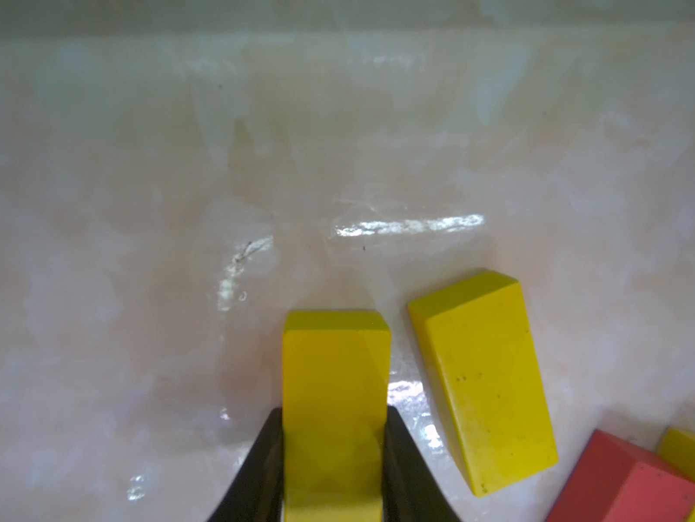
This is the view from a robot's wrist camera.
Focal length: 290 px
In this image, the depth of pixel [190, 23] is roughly 8 centimetres.
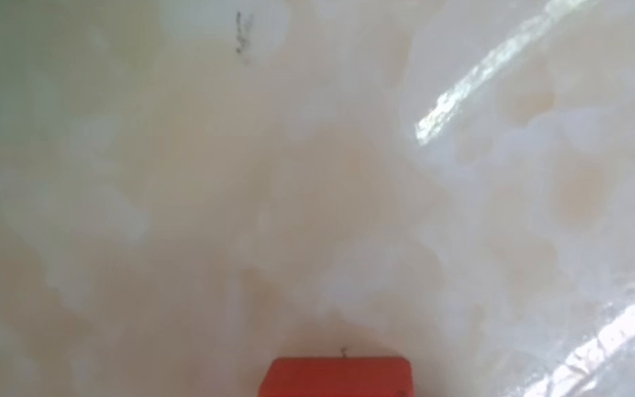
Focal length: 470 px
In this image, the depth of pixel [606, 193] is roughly 9 centimetres.
